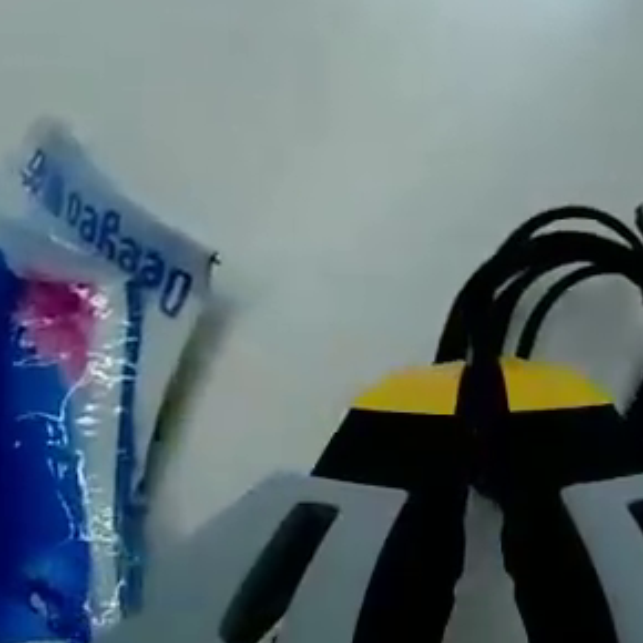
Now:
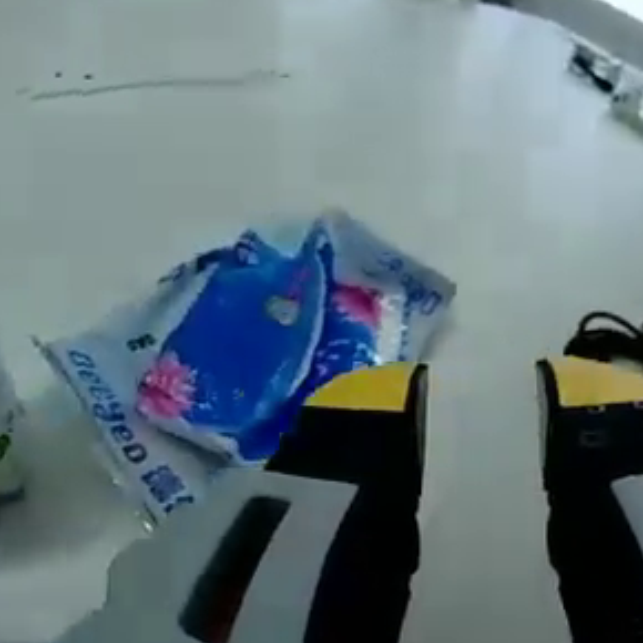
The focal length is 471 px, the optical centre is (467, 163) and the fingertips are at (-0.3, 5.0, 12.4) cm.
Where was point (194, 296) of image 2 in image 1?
out of view
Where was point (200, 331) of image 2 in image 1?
out of view
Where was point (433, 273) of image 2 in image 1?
[173, 235]
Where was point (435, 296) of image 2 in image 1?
[181, 275]
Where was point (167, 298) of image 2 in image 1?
out of view
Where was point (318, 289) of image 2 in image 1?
out of view
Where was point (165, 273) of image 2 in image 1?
out of view
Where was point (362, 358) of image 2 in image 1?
[54, 440]
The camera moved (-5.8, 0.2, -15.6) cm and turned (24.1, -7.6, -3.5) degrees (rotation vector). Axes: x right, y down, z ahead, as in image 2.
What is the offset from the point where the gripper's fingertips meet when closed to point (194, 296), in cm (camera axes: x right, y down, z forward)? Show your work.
In image 1: out of view, so can't triangulate
Estimated depth ≈ 20.8 cm
Right of the camera ≈ -14.2 cm
Down from the camera ≈ 6.9 cm
Offset = (right, down, depth) − fingertips = (-14.2, 6.9, 20.8) − (-0.3, 5.0, 12.4) = (-13.9, 1.9, 8.4) cm
Is that point where the fingertips would close? no
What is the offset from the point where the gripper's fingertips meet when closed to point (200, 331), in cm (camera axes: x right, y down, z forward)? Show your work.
In image 1: out of view, so can't triangulate
Estimated depth ≈ 18.3 cm
Right of the camera ≈ -12.4 cm
Down from the camera ≈ 7.8 cm
Offset = (right, down, depth) − fingertips = (-12.4, 7.8, 18.3) − (-0.3, 5.0, 12.4) = (-12.1, 2.8, 5.9) cm
Is that point where the fingertips would close? no
